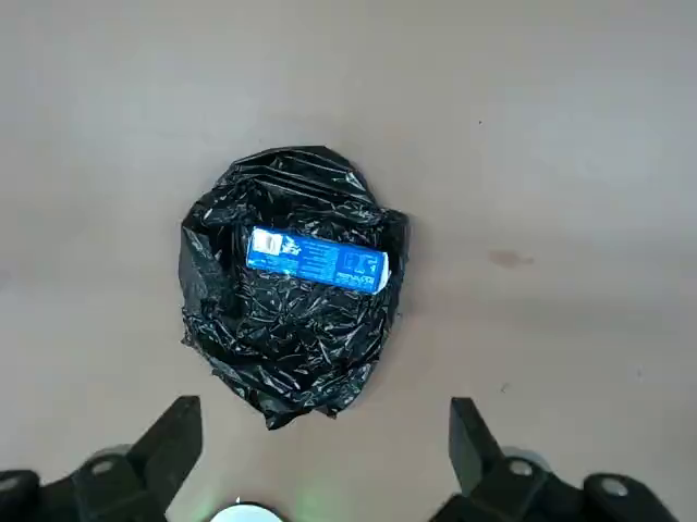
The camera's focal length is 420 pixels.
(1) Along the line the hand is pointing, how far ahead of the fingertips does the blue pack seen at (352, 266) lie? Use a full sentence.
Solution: To be level with the blue pack seen at (352, 266), the gripper must still advance 40.3 cm.
